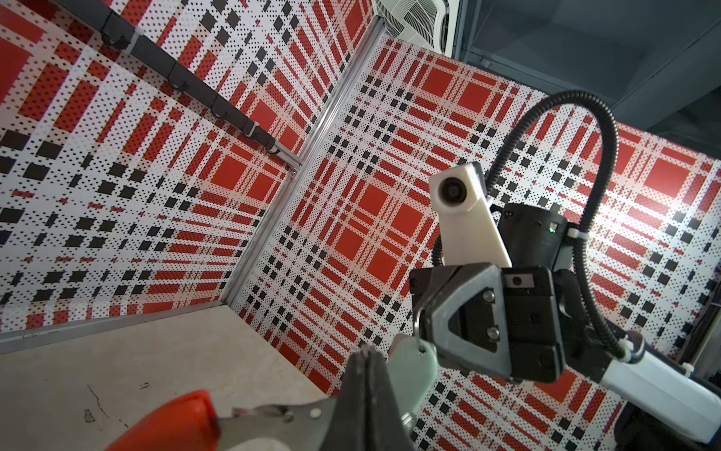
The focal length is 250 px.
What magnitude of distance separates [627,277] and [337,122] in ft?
2.749

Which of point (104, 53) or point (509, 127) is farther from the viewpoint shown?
point (509, 127)

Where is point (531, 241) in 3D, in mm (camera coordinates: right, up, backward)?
(155, -16, -237)

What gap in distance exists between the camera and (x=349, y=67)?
78.3 cm

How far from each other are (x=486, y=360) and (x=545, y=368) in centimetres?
3.7

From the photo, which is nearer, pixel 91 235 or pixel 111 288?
pixel 91 235

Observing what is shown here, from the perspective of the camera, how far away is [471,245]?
206mm

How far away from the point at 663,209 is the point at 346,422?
2.846 ft

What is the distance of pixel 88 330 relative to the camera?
46.0cm

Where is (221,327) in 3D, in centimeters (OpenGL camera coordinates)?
(-37.3, -25.0, -65.4)

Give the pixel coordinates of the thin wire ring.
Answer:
(417,332)

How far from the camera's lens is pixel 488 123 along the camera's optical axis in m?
0.695

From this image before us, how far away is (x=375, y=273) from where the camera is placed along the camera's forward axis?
0.720m

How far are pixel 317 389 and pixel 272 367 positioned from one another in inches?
4.97

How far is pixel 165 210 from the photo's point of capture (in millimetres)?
528

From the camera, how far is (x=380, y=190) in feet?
2.446

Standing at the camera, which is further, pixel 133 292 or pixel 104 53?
pixel 133 292

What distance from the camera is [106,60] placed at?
347 millimetres
